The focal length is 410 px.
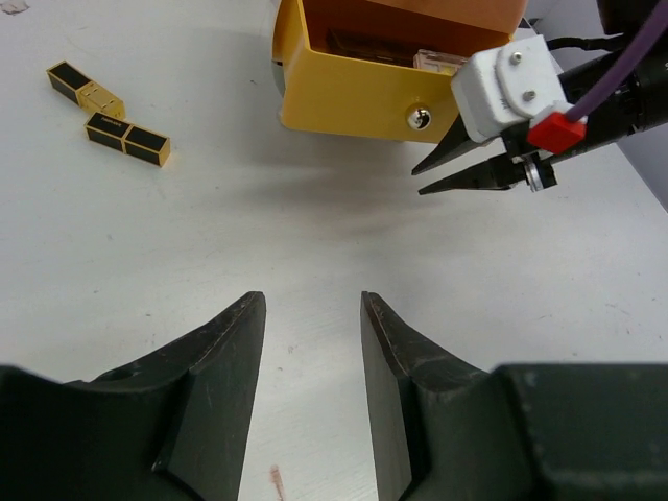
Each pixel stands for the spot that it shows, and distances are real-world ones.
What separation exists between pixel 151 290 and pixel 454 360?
12.86 inches

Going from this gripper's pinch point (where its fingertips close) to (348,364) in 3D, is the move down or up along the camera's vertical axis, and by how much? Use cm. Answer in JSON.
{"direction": "down", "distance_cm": 8.5}

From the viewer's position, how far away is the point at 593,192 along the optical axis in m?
0.605

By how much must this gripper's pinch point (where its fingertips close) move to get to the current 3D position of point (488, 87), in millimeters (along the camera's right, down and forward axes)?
(87, -101, 55)

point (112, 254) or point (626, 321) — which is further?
point (626, 321)

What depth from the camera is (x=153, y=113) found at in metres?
0.438

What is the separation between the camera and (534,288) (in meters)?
0.489

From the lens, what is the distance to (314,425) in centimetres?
34.9

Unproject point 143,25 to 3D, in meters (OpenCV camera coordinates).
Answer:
(-0.220, -0.275, 0.487)

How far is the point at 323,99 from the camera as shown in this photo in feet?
1.059

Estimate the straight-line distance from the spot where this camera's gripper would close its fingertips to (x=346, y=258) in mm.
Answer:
282

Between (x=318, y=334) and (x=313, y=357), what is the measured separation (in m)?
0.022

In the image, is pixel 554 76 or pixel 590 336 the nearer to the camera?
pixel 554 76

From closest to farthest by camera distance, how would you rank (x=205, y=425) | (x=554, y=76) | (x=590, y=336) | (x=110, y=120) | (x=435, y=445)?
1. (x=435, y=445)
2. (x=205, y=425)
3. (x=554, y=76)
4. (x=110, y=120)
5. (x=590, y=336)

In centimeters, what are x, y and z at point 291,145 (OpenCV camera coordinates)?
(-4.0, -12.6, 47.4)

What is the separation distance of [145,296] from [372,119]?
247 mm

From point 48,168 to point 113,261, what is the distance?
11.3cm

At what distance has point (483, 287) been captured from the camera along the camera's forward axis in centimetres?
46.7

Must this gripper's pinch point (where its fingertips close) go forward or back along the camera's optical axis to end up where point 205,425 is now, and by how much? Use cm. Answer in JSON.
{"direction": "back", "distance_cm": 7.0}

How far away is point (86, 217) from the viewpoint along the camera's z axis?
368 millimetres

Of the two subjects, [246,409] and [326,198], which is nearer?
[246,409]

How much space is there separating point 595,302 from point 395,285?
27.7 centimetres

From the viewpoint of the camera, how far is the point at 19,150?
37.6 centimetres

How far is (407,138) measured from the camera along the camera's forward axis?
366 mm

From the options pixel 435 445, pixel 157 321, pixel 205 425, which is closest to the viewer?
pixel 435 445

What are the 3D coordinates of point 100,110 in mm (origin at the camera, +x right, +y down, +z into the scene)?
(-223, -143, 401)
